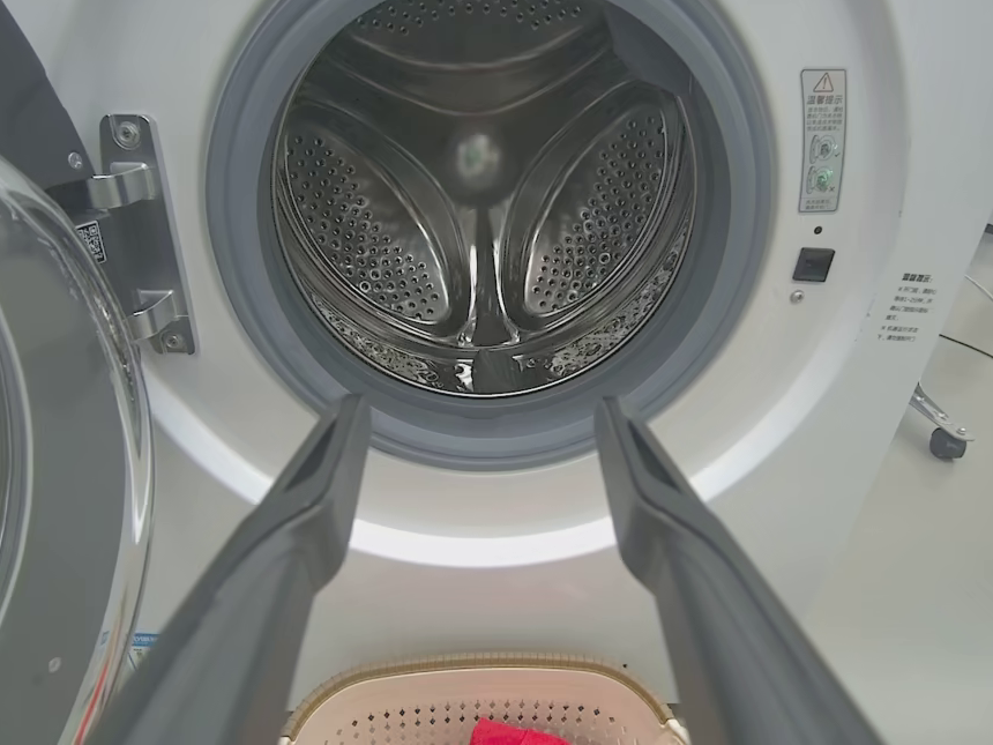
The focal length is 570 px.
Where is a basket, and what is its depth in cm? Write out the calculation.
Location: (407, 702)
Edge pixels: (306, 699), (657, 699)
Apparent span = 657 − 306 = 351 px
Actual span ≈ 22.8 cm
Distance from the camera = focal length × actual span ÷ apparent span = 570 × 22.8 ÷ 351 = 37.0 cm
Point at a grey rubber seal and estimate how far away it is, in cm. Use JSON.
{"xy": [520, 431], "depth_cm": 35.4}
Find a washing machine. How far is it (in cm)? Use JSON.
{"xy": [488, 169], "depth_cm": 54.4}
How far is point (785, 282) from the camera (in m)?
0.311
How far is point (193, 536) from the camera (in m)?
0.350
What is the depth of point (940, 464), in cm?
84.9
